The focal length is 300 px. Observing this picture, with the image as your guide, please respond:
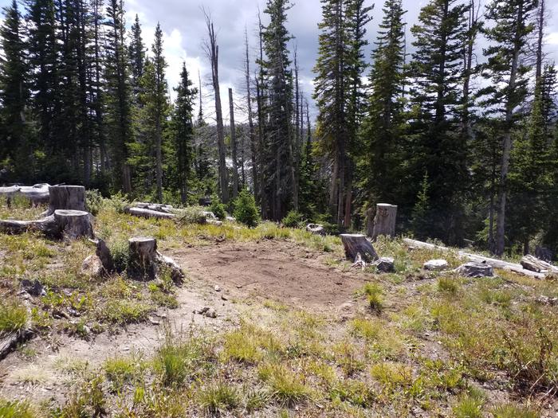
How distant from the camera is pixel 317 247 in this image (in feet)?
34.4

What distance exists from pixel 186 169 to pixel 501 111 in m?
25.6

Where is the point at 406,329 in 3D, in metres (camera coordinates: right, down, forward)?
(2.26, 2.12, 5.36)

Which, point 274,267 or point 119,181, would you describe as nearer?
point 274,267

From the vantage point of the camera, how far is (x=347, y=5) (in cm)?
2127

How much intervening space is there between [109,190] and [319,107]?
57.9ft

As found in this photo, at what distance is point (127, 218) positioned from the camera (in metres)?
11.0

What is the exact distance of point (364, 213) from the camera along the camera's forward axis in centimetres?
2331

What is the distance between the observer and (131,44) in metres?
37.5

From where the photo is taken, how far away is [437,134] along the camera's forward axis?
790 inches

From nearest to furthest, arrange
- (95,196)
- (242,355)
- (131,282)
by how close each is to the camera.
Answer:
(242,355) < (131,282) < (95,196)

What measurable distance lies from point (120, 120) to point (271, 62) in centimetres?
1426

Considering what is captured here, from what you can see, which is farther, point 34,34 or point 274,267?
point 34,34

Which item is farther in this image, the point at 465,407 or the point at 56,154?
the point at 56,154

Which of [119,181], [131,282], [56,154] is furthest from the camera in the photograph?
[119,181]

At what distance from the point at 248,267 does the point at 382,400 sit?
5.02 m

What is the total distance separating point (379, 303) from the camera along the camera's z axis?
20.2 feet

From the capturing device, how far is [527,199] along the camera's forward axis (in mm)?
23078

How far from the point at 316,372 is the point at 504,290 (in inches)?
227

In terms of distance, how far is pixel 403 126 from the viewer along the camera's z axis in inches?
851

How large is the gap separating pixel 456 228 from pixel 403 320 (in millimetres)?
16493

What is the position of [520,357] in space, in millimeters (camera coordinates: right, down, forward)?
(3427, 2100, 4309)

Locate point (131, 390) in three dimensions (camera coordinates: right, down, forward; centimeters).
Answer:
(-154, 189, 317)
